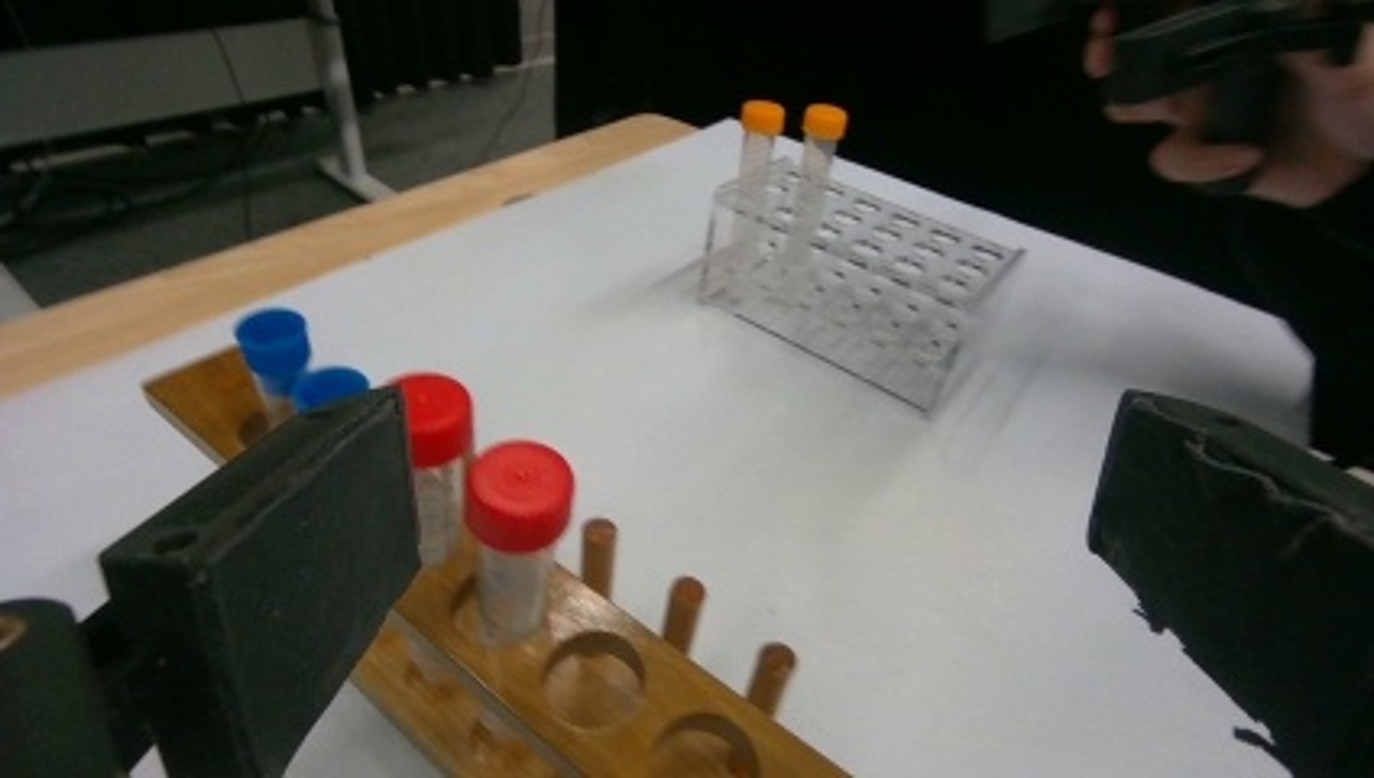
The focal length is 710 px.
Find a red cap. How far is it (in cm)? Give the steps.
Position in the image: (516, 474)
Edges: (520, 442), (520, 552)
Apparent size = 552 - 442 = 110 px
Real size ≈ 2.2 cm
Depth = focal length · real size / apparent size = 710 · 2.2 / 110 = 14.2 cm
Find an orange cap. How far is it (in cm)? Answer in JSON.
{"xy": [821, 121], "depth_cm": 36.3}
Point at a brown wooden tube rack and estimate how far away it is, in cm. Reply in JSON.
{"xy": [588, 701], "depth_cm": 16.1}
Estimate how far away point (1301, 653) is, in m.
0.062
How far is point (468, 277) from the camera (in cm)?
42.6
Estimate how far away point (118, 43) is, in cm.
132.3
